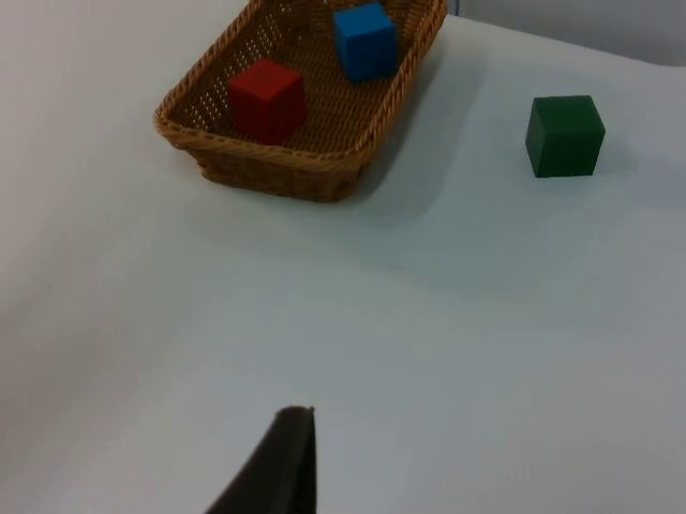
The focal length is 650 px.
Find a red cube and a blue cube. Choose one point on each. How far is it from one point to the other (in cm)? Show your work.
Red cube: at (268, 93), depth ~ 56.6 cm
Blue cube: at (366, 31), depth ~ 62.3 cm
Gap in the image plane ~ 11.4 cm
Depth gap = 62.3 - 56.6 = 5.7 cm
Distance = sqrt(gap in the image plane**2 + depth gap**2) = sqrt(11.4**2 + 5.7**2) = 12.7 cm
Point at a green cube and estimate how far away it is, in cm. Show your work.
Location: (565, 134)
Edge pixels: (565, 96), (565, 176)
Span in pixels = 176 - 96 = 80 px
Physical span ~ 6.6 cm
Depth = focal length * physical span / span in pixels = 650 * 6.6 / 80 = 53.6 cm
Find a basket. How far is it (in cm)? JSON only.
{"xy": [317, 165], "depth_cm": 49.5}
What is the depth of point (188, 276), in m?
0.517
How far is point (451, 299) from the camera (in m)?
0.489
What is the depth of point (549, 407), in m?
0.428
